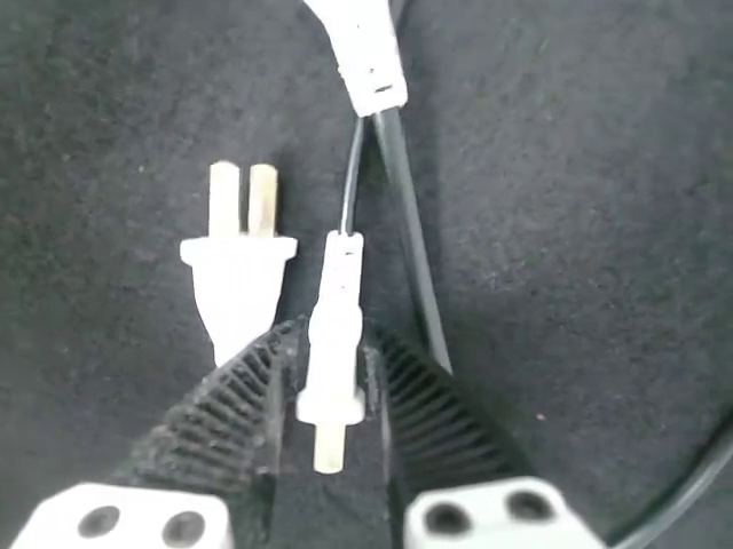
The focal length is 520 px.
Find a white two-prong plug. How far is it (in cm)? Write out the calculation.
Position in the image: (237, 265)
Edge pixels: (215, 164), (262, 333)
Span in the image = sqrt((262 - 215)**2 + (333 - 164)**2) = 175 px
True span ~ 3.8 cm
Distance = focal length * true span / span in the image = 520 * 3.8 / 175 = 11.3 cm
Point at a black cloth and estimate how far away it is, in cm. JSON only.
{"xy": [568, 126], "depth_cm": 10.6}
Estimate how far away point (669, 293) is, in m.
0.12
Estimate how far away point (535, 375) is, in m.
0.13
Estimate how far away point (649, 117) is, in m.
0.10
